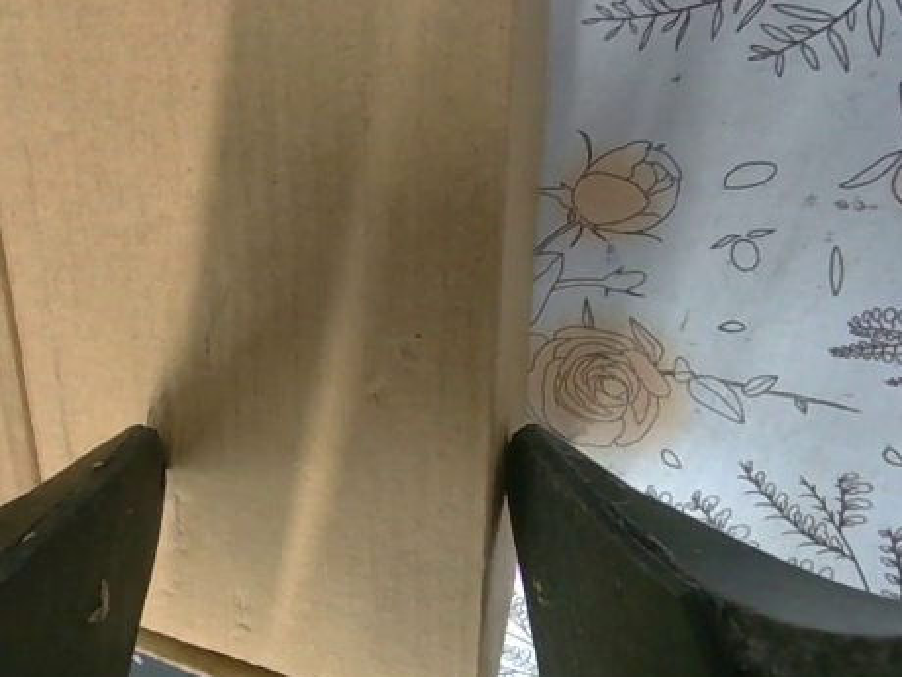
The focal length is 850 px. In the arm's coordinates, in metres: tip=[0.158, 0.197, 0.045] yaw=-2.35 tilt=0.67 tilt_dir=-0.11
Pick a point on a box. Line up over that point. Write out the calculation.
Box: at (89, 116)
Spot straight below the gripper: (332, 441)
Error right in the image ≈ -0.038 m
Error up in the image ≈ 0.055 m
Image right, in the arm's axes = (cos(yaw), sin(yaw)) = (cos(-2.35), sin(-2.35)) = (-0.703, -0.711)
Image up, in the arm's axes = (-sin(yaw), cos(yaw)) = (0.711, -0.703)
Move = error right · image right + error up · image up = -0.038 · (-0.703, -0.711) + 0.055 · (0.711, -0.703) = (0.066, -0.012) m
New position = tip + move = (0.158, 0.197) + (0.066, -0.012) = (0.224, 0.185) m
Distance to move = √(0.066² + (-0.012)²) = 0.067 m
Lined up before the move (within 0.02 m)? 0.067 ≥ 0.02, so no
